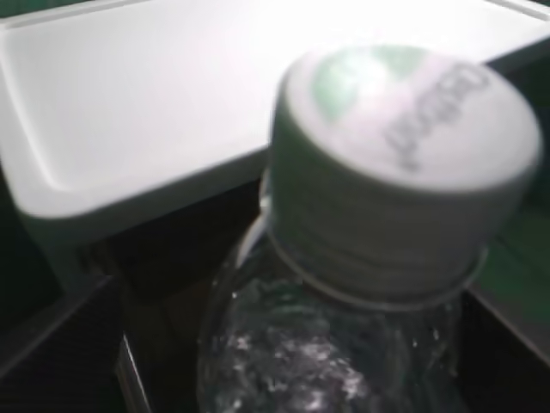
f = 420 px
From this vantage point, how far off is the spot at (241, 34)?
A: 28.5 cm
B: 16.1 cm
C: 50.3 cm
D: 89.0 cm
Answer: A: 28.5 cm
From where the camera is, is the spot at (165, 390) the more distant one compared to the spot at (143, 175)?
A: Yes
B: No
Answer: A: Yes
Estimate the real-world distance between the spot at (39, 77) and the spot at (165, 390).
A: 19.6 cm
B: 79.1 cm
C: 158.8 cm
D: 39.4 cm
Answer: A: 19.6 cm
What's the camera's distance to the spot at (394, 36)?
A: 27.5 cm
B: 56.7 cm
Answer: A: 27.5 cm
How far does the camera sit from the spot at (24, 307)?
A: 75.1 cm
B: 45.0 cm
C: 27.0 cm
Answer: B: 45.0 cm
